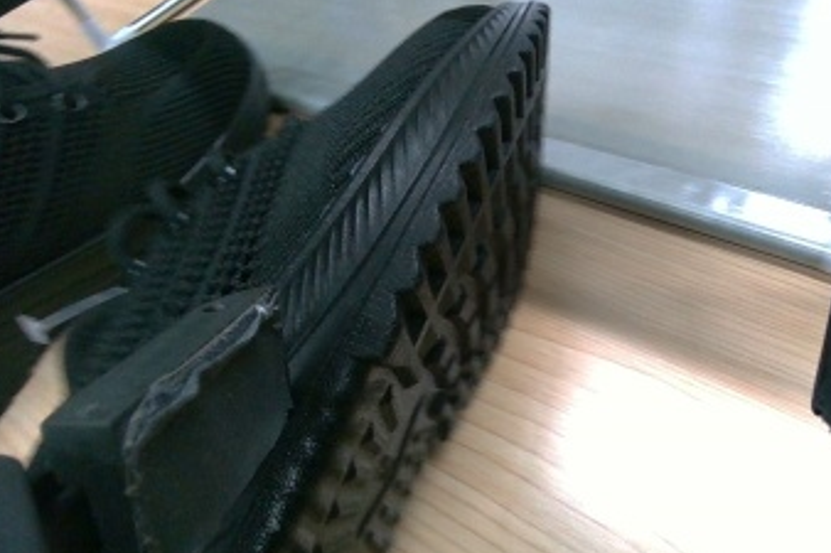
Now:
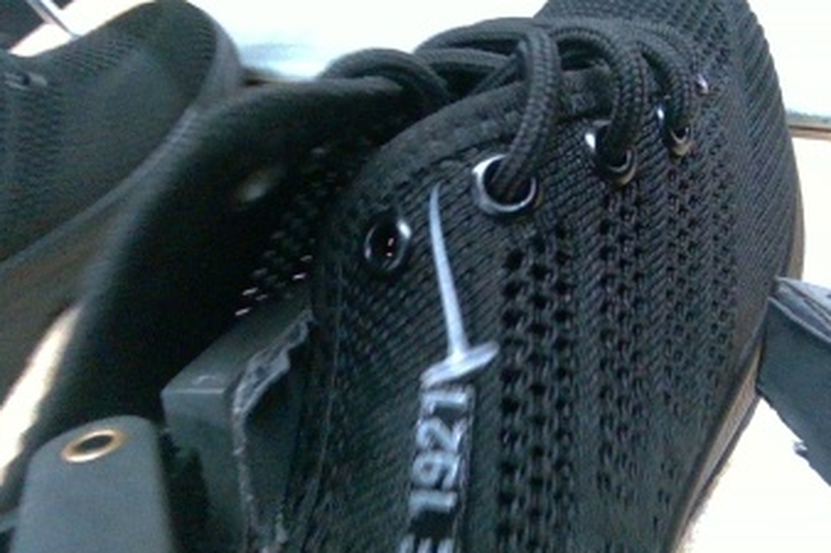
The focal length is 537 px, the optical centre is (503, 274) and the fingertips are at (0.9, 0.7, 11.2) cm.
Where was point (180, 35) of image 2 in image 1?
[218, 63]
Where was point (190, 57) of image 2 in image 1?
[225, 85]
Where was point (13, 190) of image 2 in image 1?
[44, 208]
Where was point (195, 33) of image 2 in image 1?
[232, 62]
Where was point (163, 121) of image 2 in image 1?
[195, 148]
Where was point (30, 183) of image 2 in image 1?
[62, 202]
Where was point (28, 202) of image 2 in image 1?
[56, 220]
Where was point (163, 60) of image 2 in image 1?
[201, 87]
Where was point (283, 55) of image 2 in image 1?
[310, 86]
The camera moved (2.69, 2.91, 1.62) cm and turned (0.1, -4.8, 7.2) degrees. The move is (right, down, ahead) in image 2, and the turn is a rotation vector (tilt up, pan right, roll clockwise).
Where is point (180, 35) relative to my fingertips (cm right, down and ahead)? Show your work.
In image 1: (218, 63)
Lens distortion: small
With the camera's turn undone = (218, 63) rotated by (-0.1, 4.8, -7.2) degrees = (251, 106)
Disparity in x = 251 - 180 = 71 px
Pixels from centre = 251 - 503 = -252 px
Depth = (focal length * move right - pixels from centre * move ahead) / disparity = (537 * 2.69 - (-252) * 1.62) / 71 = (1444.53 - (-408.24)) / 71 = 1852.77 / 71 = 26.1 cm
Right of the camera ≈ -15.9 cm
Down from the camera ≈ -11.8 cm
Offset = (right, down, depth) - fingertips = (-15.9, -11.8, 26.1) - (0.9, 0.7, 11.2) = (-16.8, -12.5, 14.9) cm
Would the fingertips close on that exact spot? no
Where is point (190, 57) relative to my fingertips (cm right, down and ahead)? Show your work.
In image 1: (225, 85)
Lens distortion: small
With the camera's turn undone = (225, 85) rotated by (-0.1, 4.8, -7.2) degrees = (260, 126)
Disparity in x = 260 - 190 = 70 px
Pixels from centre = 260 - 503 = -243 px
Depth = (focal length * move right - pixels from centre * move ahead) / disparity = (537 * 2.69 - (-243) * 1.62) / 70 = (1444.53 - (-393.66)) / 70 = 1838.19 / 70 = 26.3 cm
Right of the camera ≈ -15.5 cm
Down from the camera ≈ -10.8 cm
Offset = (right, down, depth) - fingertips = (-15.5, -10.8, 26.3) - (0.9, 0.7, 11.2) = (-16.4, -11.5, 15.1) cm
Would the fingertips close on that exact spot? no
